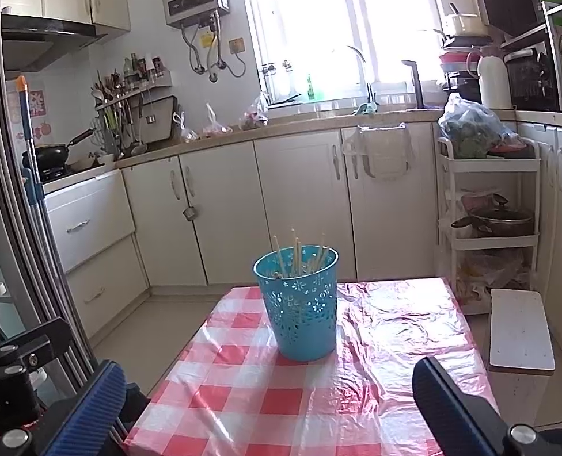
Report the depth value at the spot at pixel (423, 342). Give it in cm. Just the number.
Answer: 53
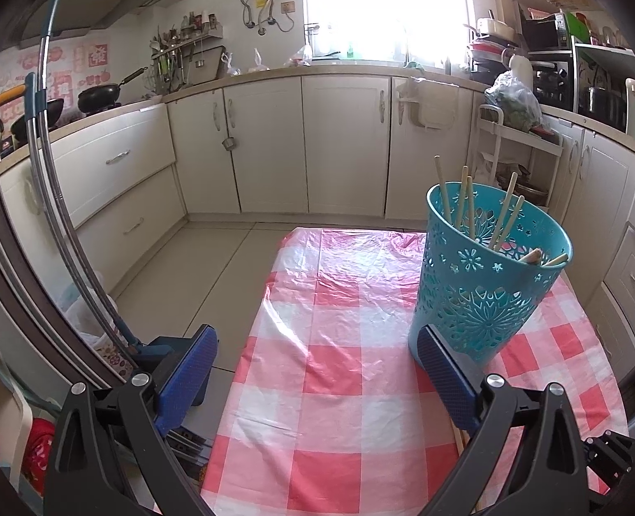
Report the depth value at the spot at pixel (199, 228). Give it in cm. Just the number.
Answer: 133
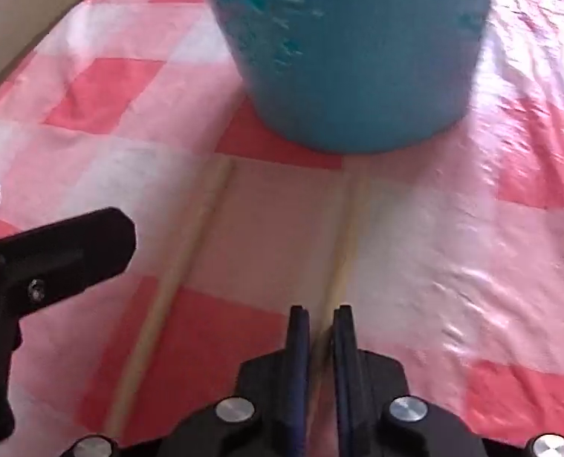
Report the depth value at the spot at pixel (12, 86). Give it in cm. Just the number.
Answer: 24
